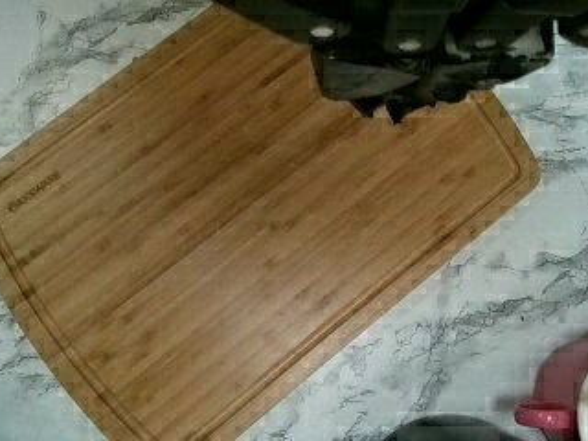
Estimate how far the spot at <26, 403> lies from the spot at <103, 68> in the physical scene. Roughly is fine.
288 mm
Can you tell how far the spot at <103, 68> is from the camera? Roughly is fine.
499 mm
What depth would a depth sensor at the camera report for the spot at <554, 85>? Roughly is fine.
509 mm
how far between the spot at <554, 85> and the spot at <32, 35>
Roughly is fine.
467 mm
